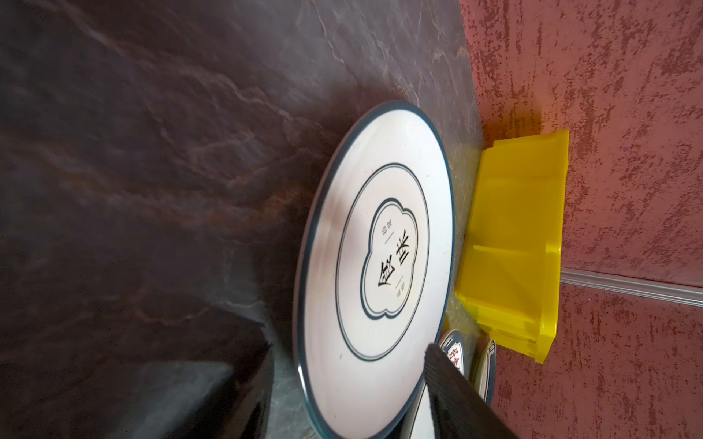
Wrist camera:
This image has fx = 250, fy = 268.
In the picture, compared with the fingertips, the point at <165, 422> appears lower.
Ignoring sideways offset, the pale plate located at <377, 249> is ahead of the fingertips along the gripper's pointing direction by 6 cm.
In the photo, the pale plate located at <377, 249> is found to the right of the gripper.
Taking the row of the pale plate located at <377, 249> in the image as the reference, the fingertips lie below it.
